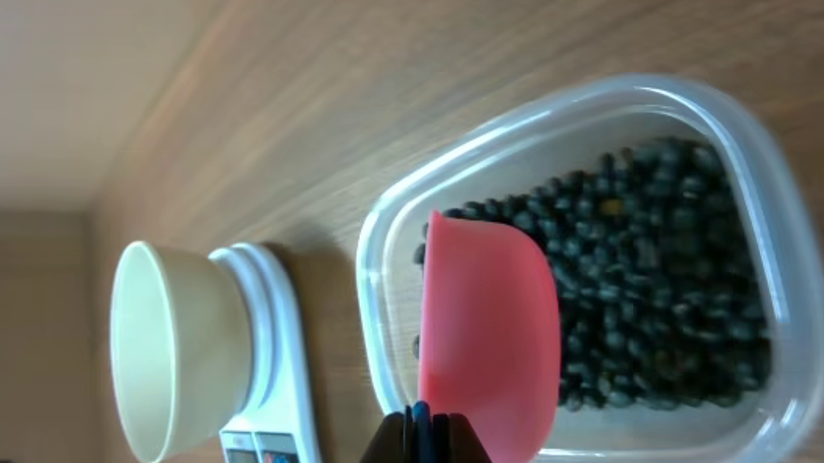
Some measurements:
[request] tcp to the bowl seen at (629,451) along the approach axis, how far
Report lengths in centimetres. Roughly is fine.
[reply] 9 centimetres
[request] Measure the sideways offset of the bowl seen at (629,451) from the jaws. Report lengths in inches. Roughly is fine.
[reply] right: 3 inches
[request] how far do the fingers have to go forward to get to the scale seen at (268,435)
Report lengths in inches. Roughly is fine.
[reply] 9 inches
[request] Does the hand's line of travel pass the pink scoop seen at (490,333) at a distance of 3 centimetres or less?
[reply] yep
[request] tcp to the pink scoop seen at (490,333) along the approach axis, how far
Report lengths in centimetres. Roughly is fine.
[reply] 3 centimetres
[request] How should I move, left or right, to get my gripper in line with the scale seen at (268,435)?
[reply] left
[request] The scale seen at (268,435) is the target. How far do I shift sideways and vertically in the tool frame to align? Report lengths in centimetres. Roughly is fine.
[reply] left: 13 centimetres, down: 23 centimetres
